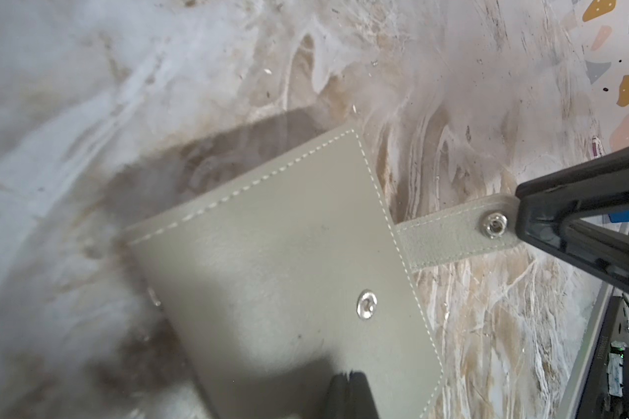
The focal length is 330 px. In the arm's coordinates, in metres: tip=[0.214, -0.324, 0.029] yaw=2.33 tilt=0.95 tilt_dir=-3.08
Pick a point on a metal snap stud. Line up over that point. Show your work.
Metal snap stud: pixel (368, 298)
Where the gripper would land: (303, 383)
Gap right in the picture ≈ 0.013 m
Gap up in the picture ≈ 0.025 m
Picture right, in the arm's axes = (cos(yaw), sin(yaw)) = (cos(2.33), sin(2.33)) = (-0.688, 0.725)
Picture up, in the arm's axes = (-sin(yaw), cos(yaw)) = (-0.725, -0.688)
Move = gap right · picture right + gap up · picture up = 0.013 · (-0.688, 0.725) + 0.025 · (-0.725, -0.688) = (-0.027, -0.008) m
Target = tip + move = (0.214, -0.324) + (-0.027, -0.008) = (0.187, -0.332) m
Length of the move = √((-0.027)² + (-0.008)²) = 0.028 m
Lined up to begin with (within 0.02 m)? 0.028 ≥ 0.02, so no
